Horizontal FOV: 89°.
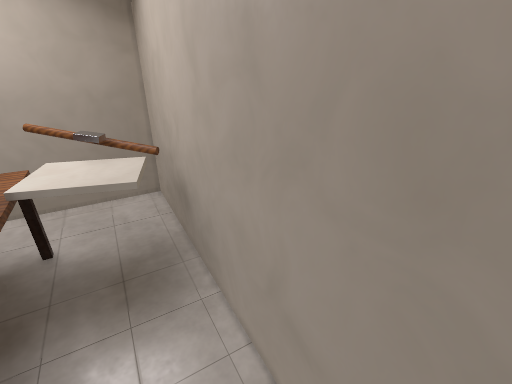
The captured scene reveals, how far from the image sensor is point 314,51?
65.6 cm

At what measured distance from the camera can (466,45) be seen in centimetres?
39.4

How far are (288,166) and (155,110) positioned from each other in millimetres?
2218

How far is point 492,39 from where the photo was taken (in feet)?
1.207

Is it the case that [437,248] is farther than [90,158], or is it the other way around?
[90,158]

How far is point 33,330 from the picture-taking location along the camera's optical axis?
1584 mm

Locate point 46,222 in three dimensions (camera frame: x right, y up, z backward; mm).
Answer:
(-2183, -318, -2707)

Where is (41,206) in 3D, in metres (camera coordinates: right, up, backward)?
(-2.336, -0.158, -2.830)

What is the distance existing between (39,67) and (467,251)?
334.0 cm

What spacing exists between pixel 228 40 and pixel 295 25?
0.424 m

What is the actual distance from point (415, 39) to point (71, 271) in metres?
2.522

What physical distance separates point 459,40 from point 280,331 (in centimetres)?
116.5

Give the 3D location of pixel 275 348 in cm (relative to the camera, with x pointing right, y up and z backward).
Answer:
(9.4, -75.2, -124.9)

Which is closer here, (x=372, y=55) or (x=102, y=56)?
(x=372, y=55)

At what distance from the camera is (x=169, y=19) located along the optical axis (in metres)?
1.621

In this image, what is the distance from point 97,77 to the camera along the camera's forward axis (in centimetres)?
266.6

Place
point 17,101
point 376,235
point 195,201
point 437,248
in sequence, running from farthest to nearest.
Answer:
point 17,101 → point 195,201 → point 376,235 → point 437,248

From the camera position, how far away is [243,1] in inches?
34.72

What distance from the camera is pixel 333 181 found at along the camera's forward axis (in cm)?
69.2

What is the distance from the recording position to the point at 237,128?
111.7 cm

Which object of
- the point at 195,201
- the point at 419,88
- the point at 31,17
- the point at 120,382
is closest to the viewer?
the point at 419,88

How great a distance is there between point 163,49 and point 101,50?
3.921ft
